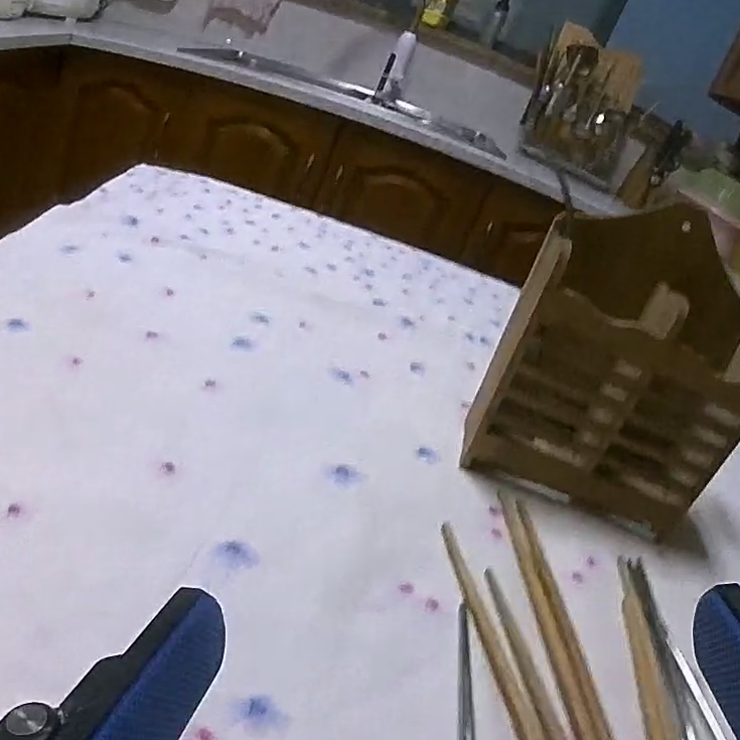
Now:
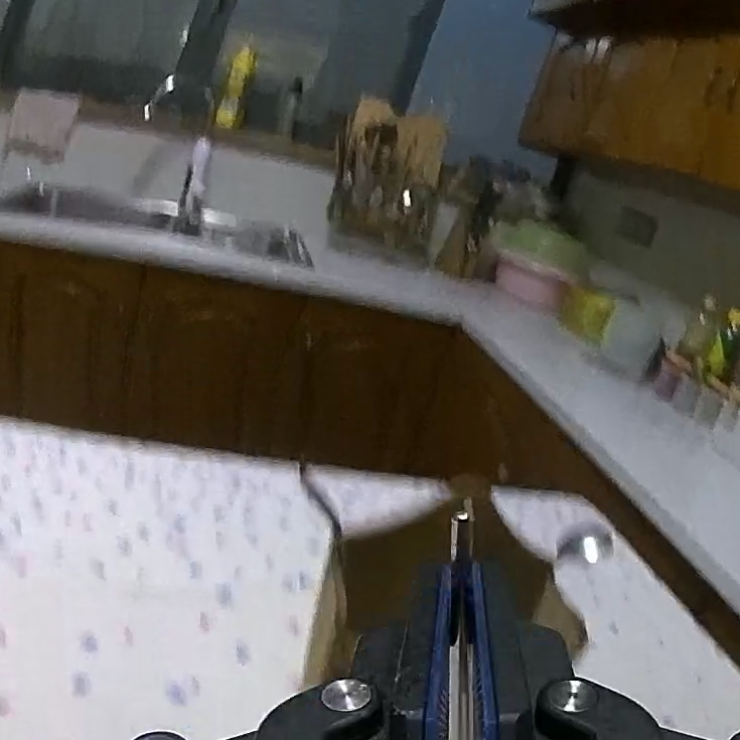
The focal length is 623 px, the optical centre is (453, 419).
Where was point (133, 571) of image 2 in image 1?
[318, 285]
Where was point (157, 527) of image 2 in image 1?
[345, 267]
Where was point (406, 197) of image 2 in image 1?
[599, 119]
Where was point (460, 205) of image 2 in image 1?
[647, 142]
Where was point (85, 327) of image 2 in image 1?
[270, 173]
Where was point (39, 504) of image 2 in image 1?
[229, 226]
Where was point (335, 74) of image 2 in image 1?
[536, 9]
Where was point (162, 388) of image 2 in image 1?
hidden
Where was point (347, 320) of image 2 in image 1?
[530, 213]
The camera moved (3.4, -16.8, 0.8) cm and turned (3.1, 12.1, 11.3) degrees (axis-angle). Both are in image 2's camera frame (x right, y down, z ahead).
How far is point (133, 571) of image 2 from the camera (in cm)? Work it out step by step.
Match in image 1: (318, 285)
Lens distortion: too large to triangulate
Depth ~ 43.7 cm
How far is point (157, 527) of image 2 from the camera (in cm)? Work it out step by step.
Match in image 1: (345, 267)
Lens distortion: too large to triangulate
Depth ~ 49.6 cm
